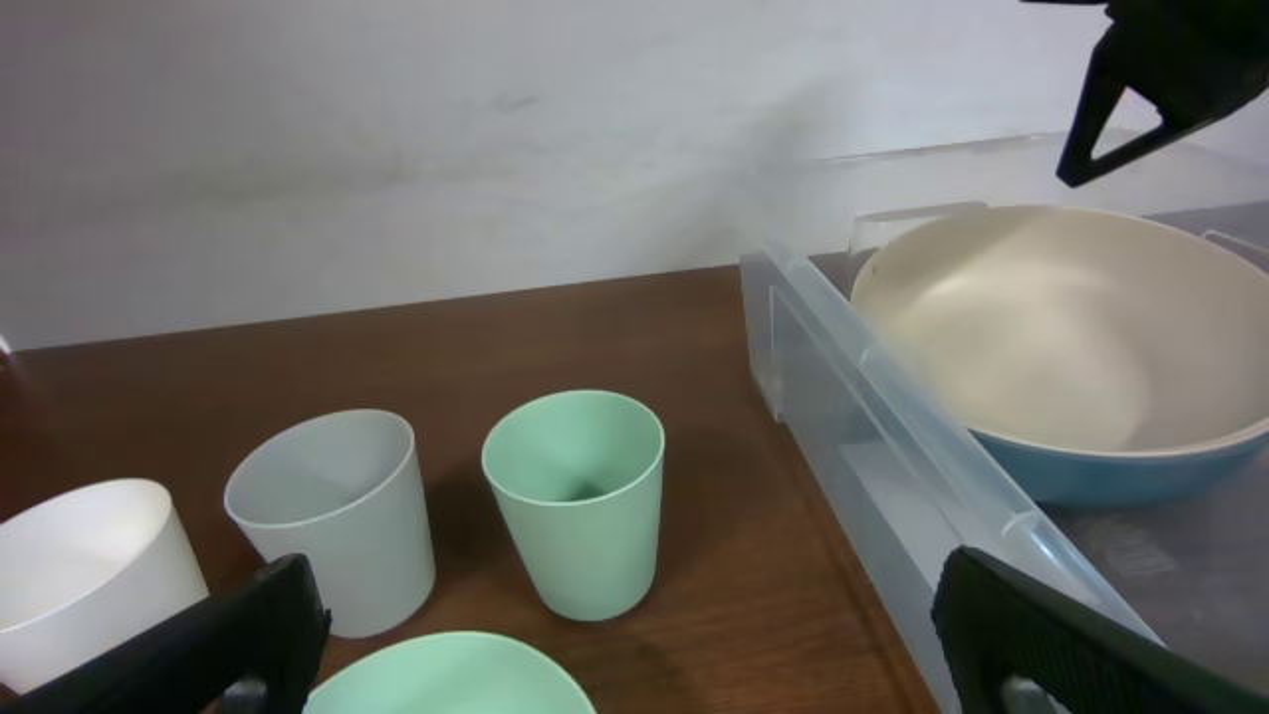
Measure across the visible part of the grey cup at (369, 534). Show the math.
Actual size: about 10.3 cm
Endpoints: (285, 429), (424, 602)
Apparent size = sqrt((424 - 285)^2 + (602 - 429)^2) = 222 px
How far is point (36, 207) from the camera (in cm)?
55.4
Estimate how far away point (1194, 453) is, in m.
0.257
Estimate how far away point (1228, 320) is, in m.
0.327
